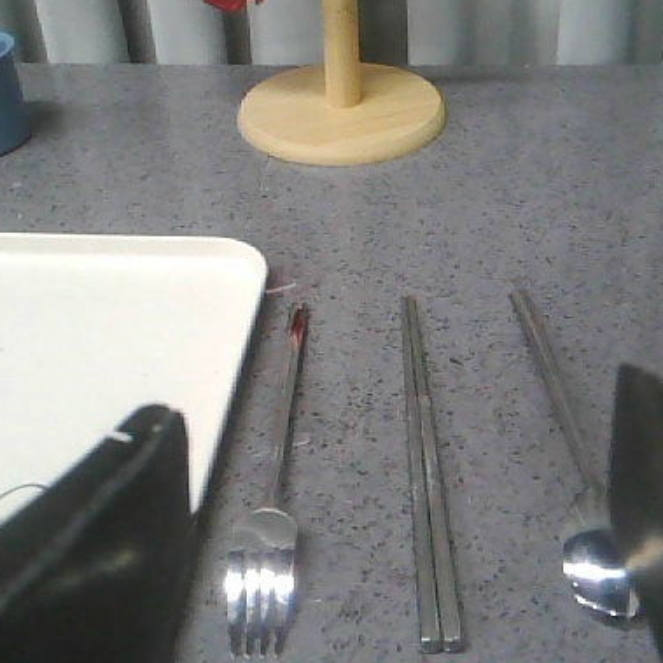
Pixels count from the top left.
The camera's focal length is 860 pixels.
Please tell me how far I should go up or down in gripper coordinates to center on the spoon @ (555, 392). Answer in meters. Down: 0.134 m
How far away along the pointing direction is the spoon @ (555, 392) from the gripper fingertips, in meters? Roughly 0.236 m
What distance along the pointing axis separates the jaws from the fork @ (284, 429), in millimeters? Roughly 217 mm
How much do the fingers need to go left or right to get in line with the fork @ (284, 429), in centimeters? Left: 4.9 cm
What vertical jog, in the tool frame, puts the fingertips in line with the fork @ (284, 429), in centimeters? Down: 14.1 cm
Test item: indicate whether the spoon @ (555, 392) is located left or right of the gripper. Right
